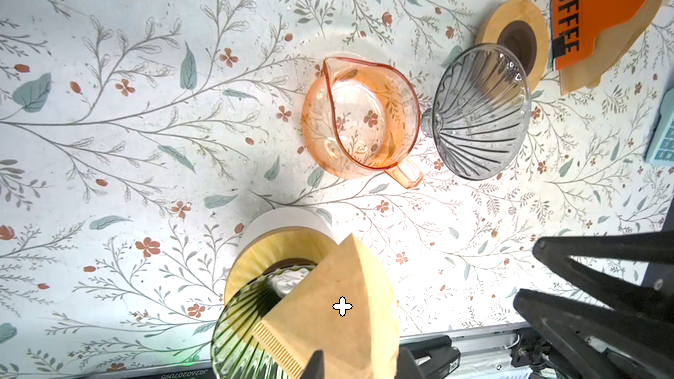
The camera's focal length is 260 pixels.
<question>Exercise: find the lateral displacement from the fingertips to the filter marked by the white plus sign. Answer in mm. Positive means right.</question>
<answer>-8</answer>
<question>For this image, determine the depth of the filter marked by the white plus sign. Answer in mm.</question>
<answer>130</answer>
